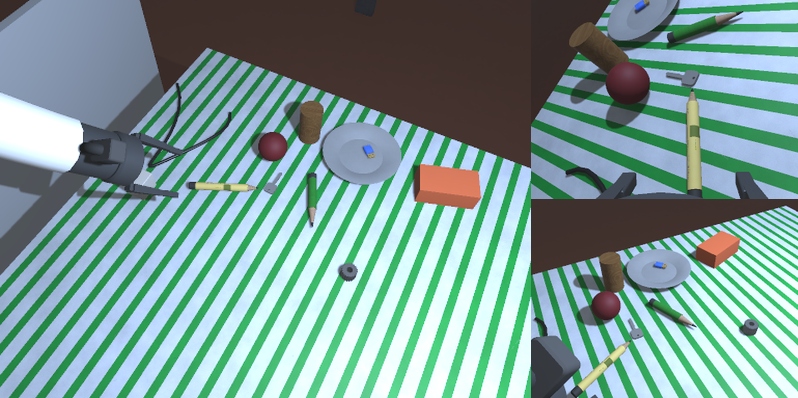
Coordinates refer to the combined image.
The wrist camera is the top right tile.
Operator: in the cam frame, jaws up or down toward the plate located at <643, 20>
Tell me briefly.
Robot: Up from the camera's view.
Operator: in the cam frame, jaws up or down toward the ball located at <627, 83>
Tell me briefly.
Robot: Up from the camera's view.
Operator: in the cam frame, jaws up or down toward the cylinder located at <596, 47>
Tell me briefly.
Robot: Up from the camera's view.
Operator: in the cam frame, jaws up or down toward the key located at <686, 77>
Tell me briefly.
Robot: Up from the camera's view.
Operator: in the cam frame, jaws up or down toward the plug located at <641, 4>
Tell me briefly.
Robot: Up from the camera's view.
